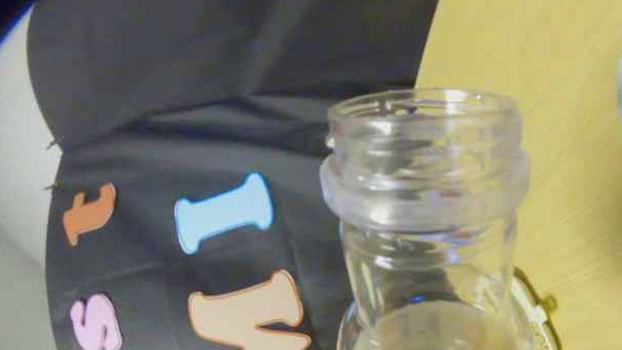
Of the two, the point at <196, 220> and the point at <532, 104>, the farther is the point at <196, 220>.
In the real scene, the point at <294, 78> and the point at <327, 87> are separated by 4.2 in, point to point.
From the look of it, the point at <214, 116> is 42.0 in from the camera.
From the lens, the point at <327, 87> is about 40.3 in away.
